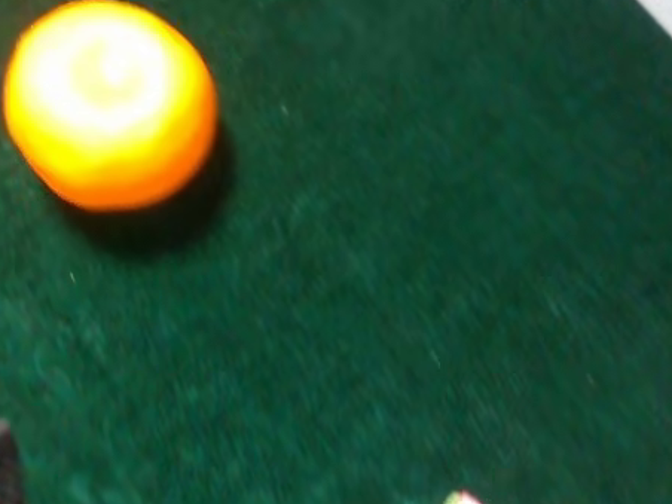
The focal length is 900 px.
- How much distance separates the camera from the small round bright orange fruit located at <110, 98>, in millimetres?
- The small round bright orange fruit located at <110, 98> lies at roughly 319 mm from the camera.
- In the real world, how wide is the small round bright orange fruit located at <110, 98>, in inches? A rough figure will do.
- In reality, the small round bright orange fruit located at <110, 98> is 3 in wide.
